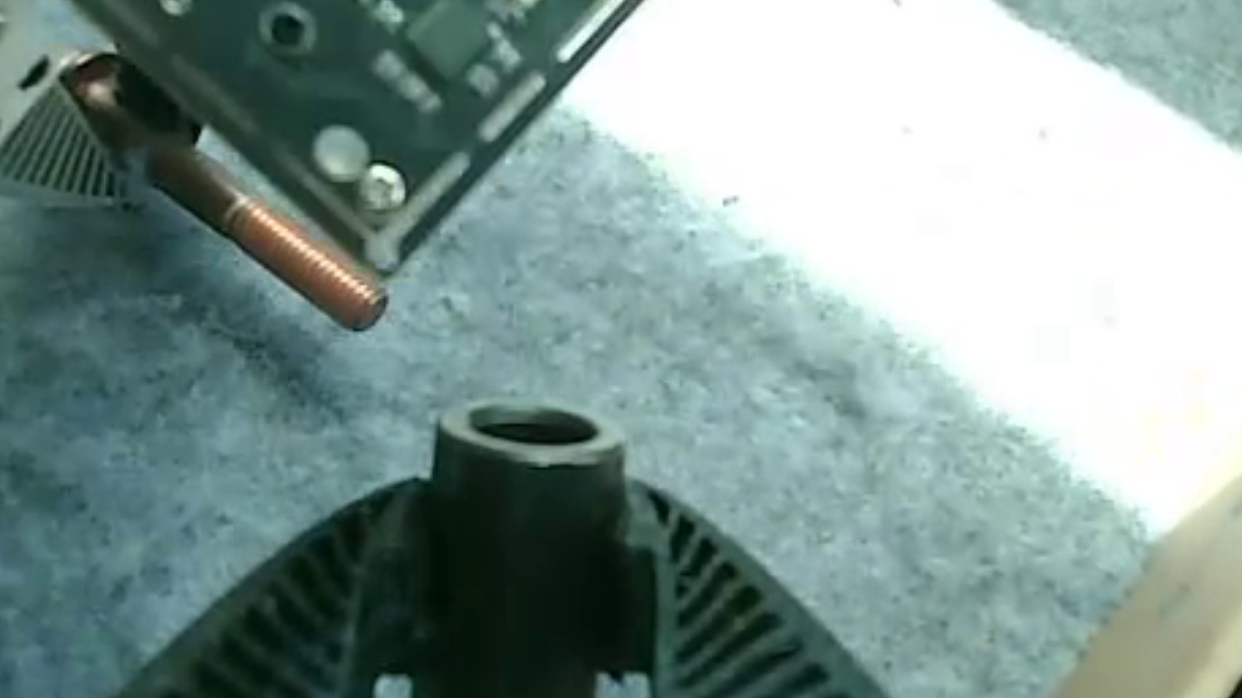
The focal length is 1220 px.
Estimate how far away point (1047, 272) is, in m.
0.24
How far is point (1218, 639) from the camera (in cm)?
16.0
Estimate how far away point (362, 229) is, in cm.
13.2
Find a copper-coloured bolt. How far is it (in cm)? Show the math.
Position in the image: (311, 267)
Endpoints: (74, 74), (373, 321)
Apparent size = √((373 - 74)² + (321 - 74)²) = 388 px
Real size ≈ 6.4 cm
Depth = focal length × real size / apparent size = 1220 × 6.4 / 388 = 20.1 cm
